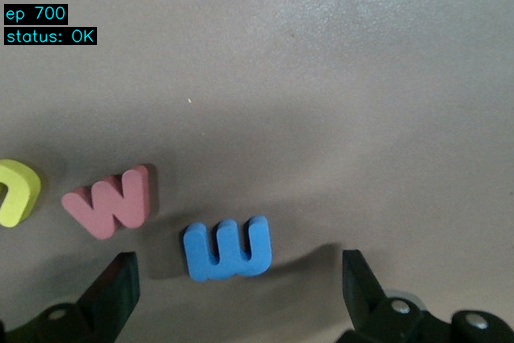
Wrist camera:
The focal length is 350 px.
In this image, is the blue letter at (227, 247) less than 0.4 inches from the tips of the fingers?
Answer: Nope.
